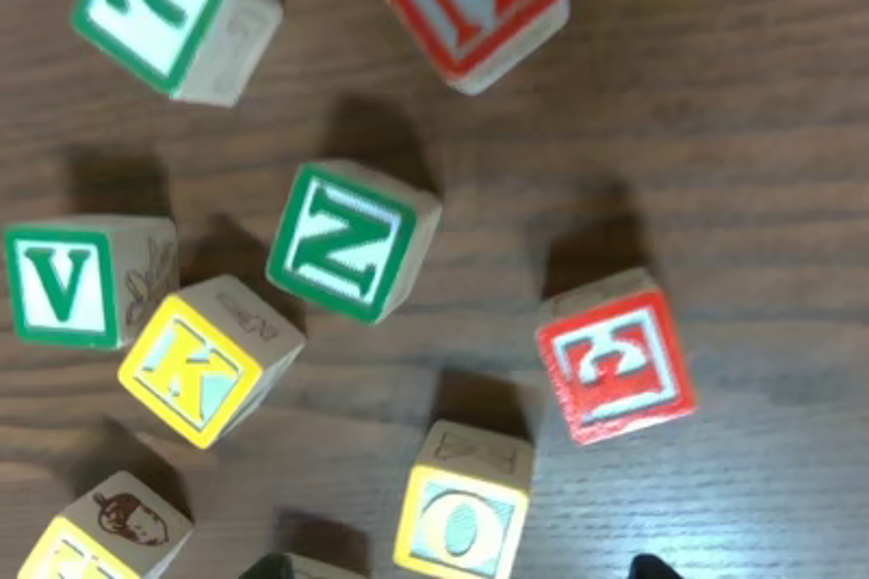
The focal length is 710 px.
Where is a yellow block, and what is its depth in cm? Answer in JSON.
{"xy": [189, 374], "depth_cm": 17.6}
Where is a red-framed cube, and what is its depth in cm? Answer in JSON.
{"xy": [607, 335], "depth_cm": 15.6}
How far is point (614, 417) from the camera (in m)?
0.161
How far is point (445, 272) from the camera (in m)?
0.189
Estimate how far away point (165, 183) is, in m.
0.196
